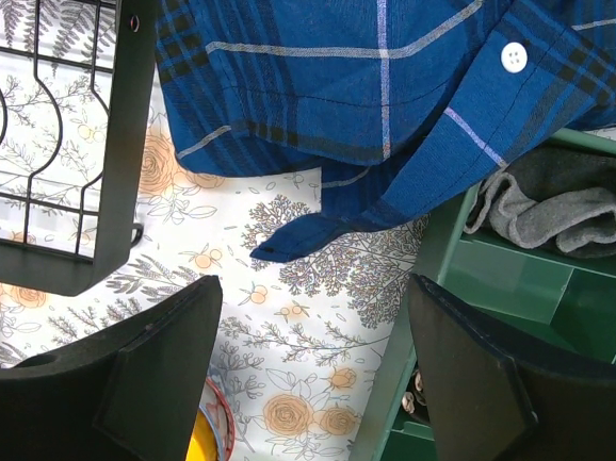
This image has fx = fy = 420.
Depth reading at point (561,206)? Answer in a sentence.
Relative to the camera, point (561,206) sits at a depth of 216 millimetres.

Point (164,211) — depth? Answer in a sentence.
Point (164,211) sits 297 millimetres from the camera.

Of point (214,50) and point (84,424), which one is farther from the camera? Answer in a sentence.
Between point (214,50) and point (84,424), the one that lies farther from the camera is point (214,50).

